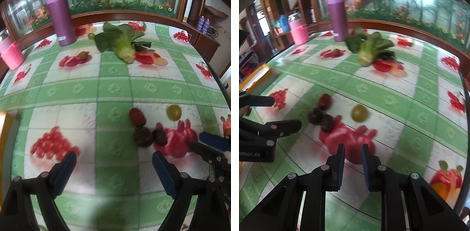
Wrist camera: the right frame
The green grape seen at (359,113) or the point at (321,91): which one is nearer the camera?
green grape seen at (359,113)

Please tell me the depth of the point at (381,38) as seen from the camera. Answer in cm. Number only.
22.3

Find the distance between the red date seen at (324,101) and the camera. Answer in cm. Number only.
17.2

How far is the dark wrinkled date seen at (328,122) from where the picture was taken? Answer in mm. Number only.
151

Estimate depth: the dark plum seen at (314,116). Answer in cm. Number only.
15.5

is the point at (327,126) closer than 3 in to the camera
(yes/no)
no

